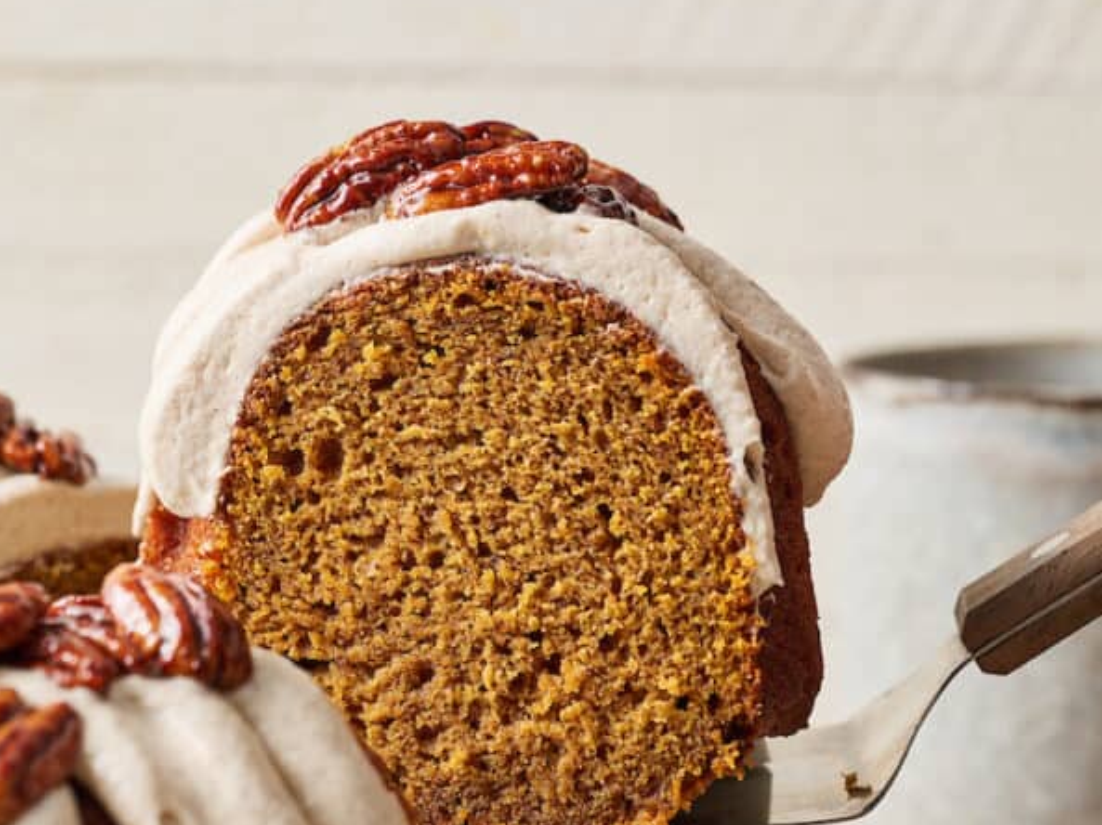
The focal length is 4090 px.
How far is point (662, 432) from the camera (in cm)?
52.1
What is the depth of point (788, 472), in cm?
53.0
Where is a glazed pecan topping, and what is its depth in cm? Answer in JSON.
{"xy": [459, 177], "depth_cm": 52.6}
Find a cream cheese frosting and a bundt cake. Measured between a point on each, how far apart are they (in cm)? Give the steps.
Cream cheese frosting: pixel (532, 246), depth ~ 52.0 cm
Bundt cake: pixel (504, 476), depth ~ 53.2 cm
Offset across the image ~ 2.9 cm
Depth offset = 53.2 - 52.0 = 1.2 cm
Straight-line distance = sqrt(offset across the image**2 + depth offset**2) = sqrt(2.9**2 + 1.2**2) = 3.1 cm
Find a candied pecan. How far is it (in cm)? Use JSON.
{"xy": [491, 179], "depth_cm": 52.5}
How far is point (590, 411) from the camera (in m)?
0.525
